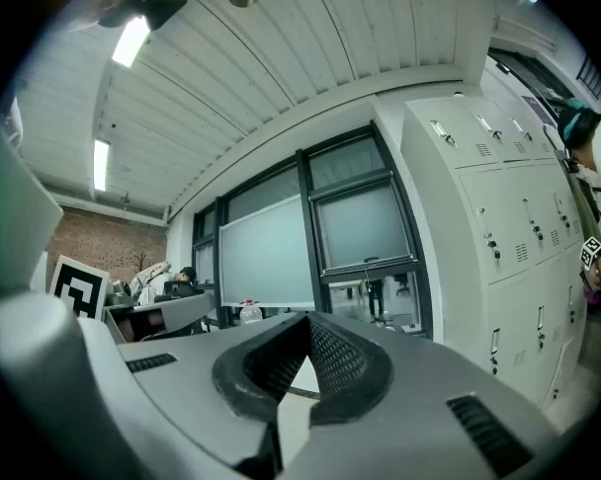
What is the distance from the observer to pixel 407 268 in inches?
39.25

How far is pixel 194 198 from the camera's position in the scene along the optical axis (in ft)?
7.749

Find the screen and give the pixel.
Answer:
[367,225]

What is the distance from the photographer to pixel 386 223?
118.1cm

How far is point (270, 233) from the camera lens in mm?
1762

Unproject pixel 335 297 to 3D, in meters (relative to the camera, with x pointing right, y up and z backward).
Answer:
(0.342, -0.570, -1.388)

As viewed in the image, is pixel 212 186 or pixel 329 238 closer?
pixel 329 238

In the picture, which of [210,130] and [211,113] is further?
[210,130]

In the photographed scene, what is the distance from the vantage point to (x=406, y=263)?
100.3cm

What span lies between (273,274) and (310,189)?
1036 mm

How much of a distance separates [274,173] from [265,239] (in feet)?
3.026

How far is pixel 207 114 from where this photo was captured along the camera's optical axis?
1.223m

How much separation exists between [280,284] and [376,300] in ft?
3.236

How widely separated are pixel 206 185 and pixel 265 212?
4.041 ft

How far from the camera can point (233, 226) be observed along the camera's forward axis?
2.145m

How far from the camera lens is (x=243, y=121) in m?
1.450

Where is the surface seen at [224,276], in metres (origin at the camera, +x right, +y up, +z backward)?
(-1.135, -0.541, -2.085)

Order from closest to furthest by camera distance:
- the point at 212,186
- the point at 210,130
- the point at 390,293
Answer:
1. the point at 390,293
2. the point at 210,130
3. the point at 212,186
